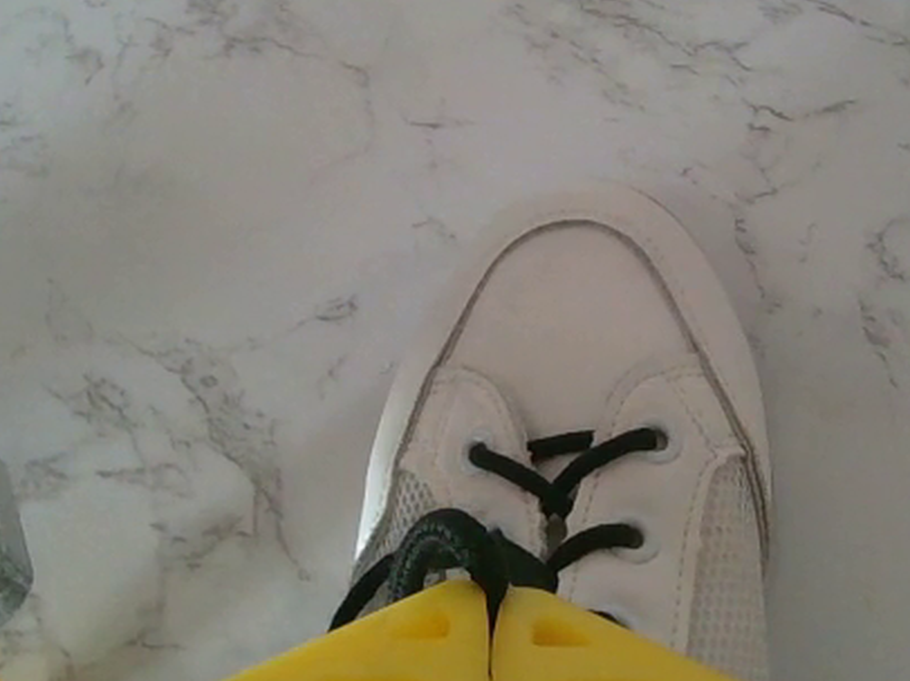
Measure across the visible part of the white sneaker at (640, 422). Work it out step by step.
Real size ≈ 7.7 cm
Opposite edges: (407, 358), (768, 457)
Apparent size = sqrt((768 - 407)^2 + (457 - 358)^2) = 374 px
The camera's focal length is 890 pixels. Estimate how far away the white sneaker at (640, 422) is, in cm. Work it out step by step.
Distance from the camera = focal length * real size / apparent size = 890 * 7.7 / 374 = 18.3 cm
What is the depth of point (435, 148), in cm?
28.5
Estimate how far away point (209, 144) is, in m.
0.318
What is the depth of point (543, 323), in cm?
18.3
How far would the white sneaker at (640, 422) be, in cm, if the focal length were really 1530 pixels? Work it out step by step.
Distance from the camera = focal length * real size / apparent size = 1530 * 7.7 / 374 = 31.5 cm
